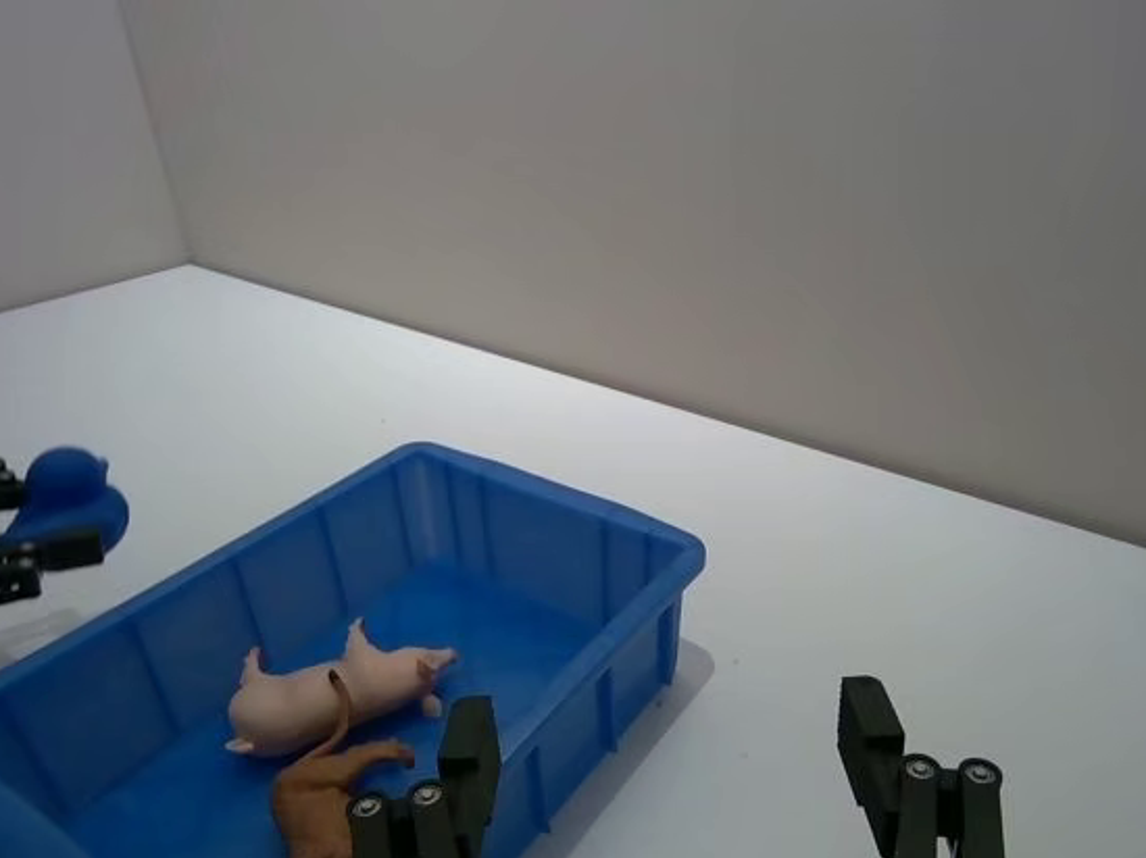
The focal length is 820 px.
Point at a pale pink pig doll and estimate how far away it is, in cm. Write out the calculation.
Pixel: (284, 713)
Opposite edges: (229, 710), (455, 652)
Size in the image = √((455 − 229)² + (710 − 652)²) = 233 px
Real size ≈ 9.3 cm
Distance = focal length × real size / size in the image = 820 × 9.3 / 233 = 32.7 cm
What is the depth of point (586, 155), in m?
0.565
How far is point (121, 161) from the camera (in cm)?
78.6
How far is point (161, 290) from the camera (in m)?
0.802
